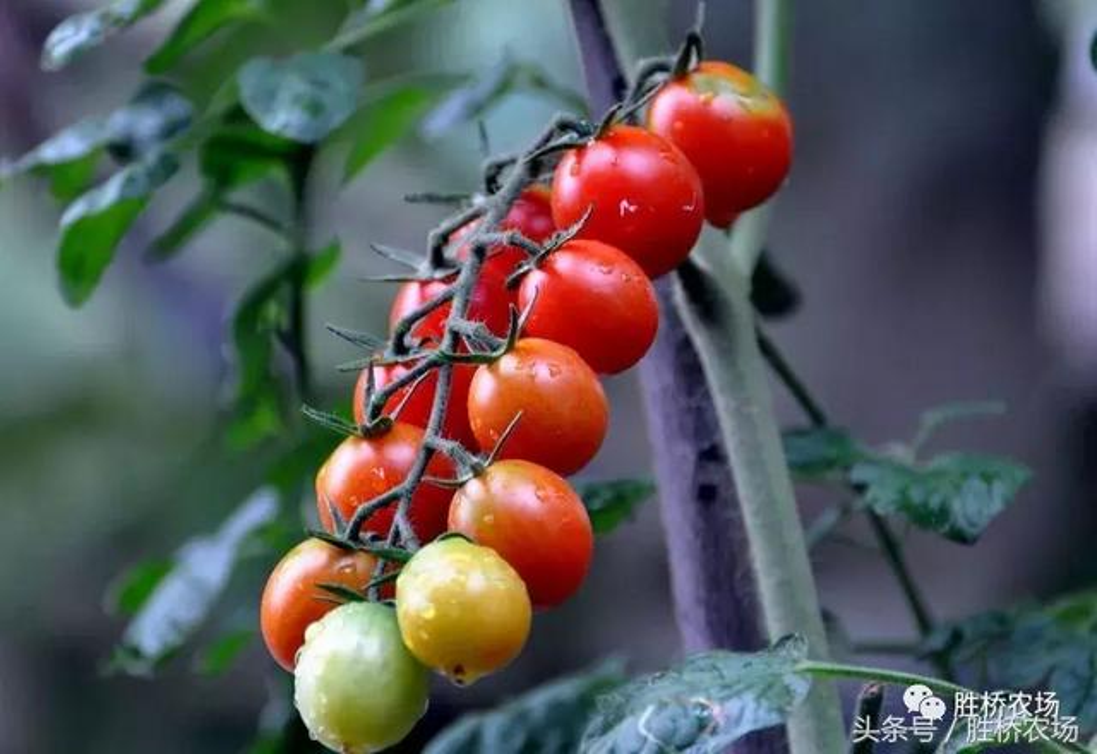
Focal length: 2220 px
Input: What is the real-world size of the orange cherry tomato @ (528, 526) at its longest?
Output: 1.0 in.
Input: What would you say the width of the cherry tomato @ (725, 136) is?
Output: 1.2 in.
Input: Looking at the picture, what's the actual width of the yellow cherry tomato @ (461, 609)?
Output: 0.9 in.
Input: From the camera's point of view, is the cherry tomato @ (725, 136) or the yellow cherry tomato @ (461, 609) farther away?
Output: The cherry tomato.
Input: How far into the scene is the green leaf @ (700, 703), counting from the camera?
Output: 15.8 in.
